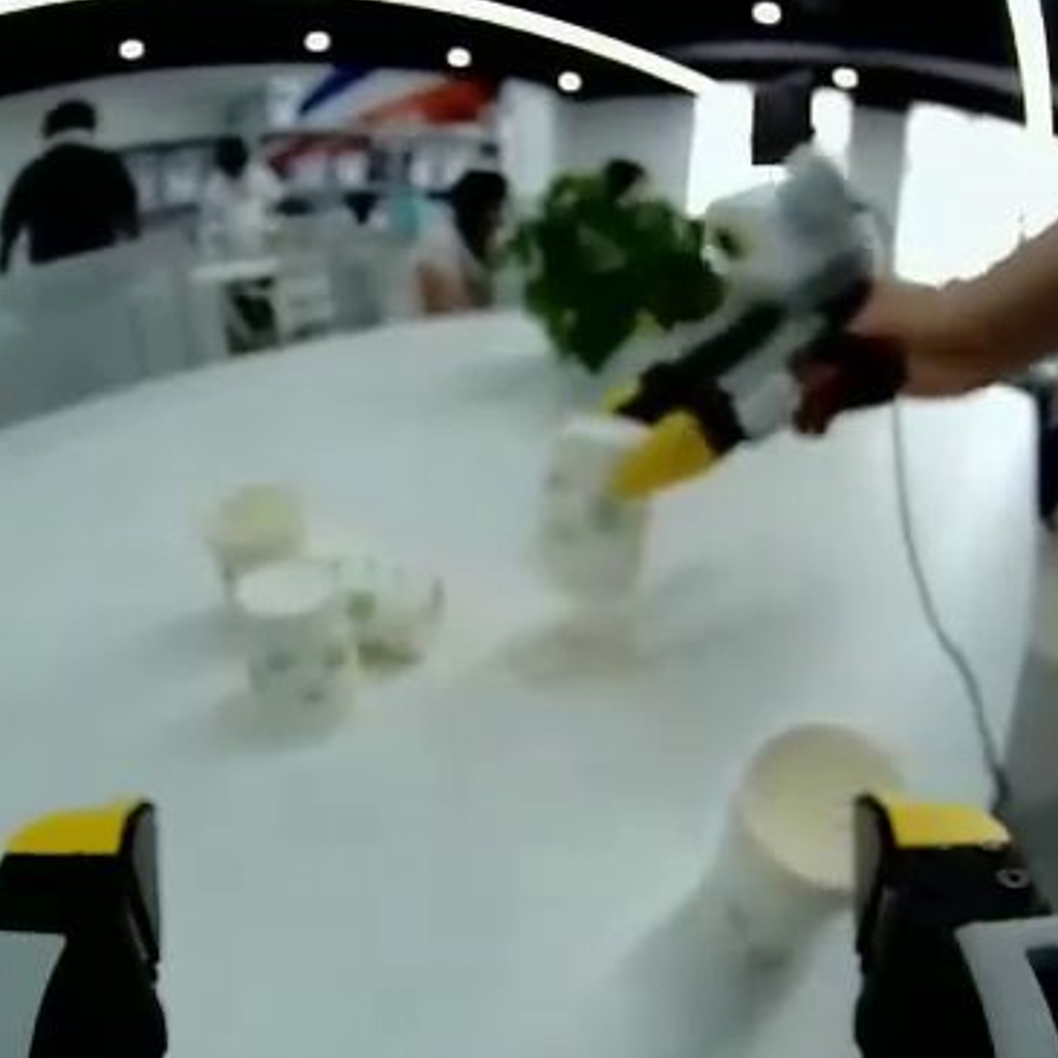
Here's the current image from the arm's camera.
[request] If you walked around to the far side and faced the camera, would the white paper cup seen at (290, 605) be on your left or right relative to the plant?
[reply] right
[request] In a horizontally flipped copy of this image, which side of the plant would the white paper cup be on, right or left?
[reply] right
